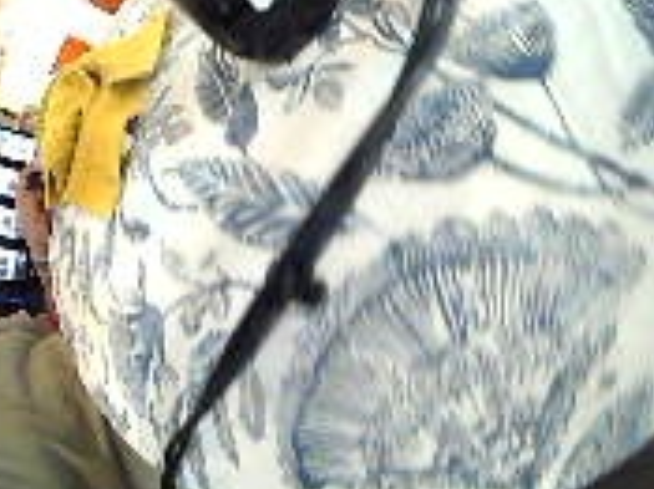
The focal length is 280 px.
**Question:** Is the camera more than 0.069 metres away from pixel (282, 166)? Return a boolean.
**Answer:** true

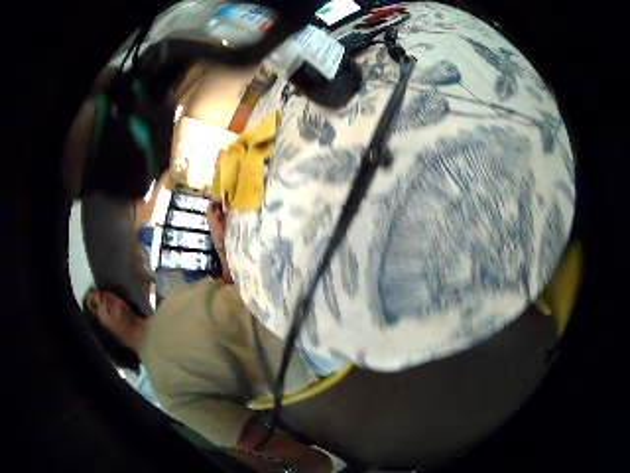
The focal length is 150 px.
**Question:** Is the camera more than 0.04 metres away from pixel (351, 259)? Return a boolean.
**Answer:** true

